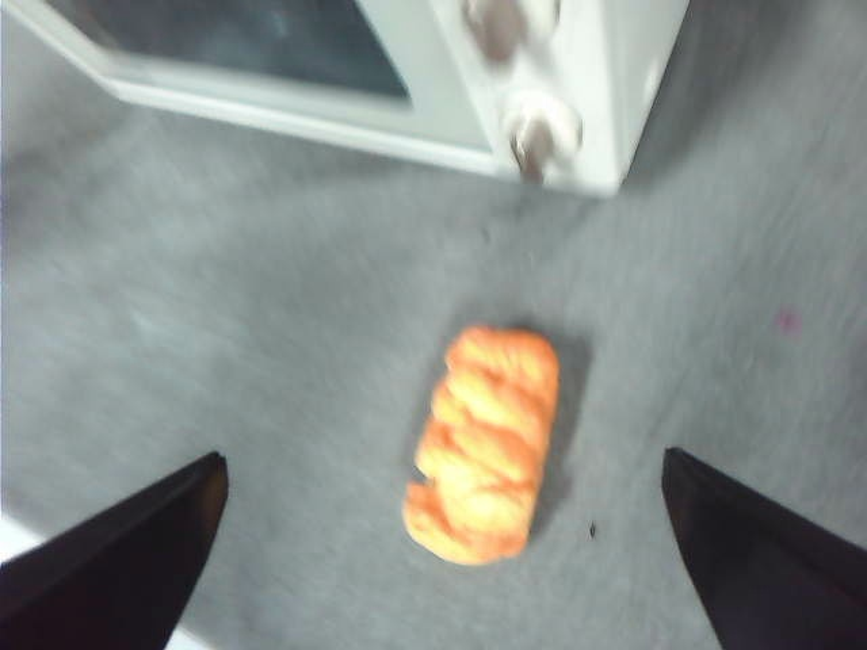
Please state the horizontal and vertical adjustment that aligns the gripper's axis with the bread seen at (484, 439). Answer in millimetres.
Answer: It's 17 mm right and 76 mm down in the gripper's frame.
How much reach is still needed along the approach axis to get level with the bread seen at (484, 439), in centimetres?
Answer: 13.3 cm or so.
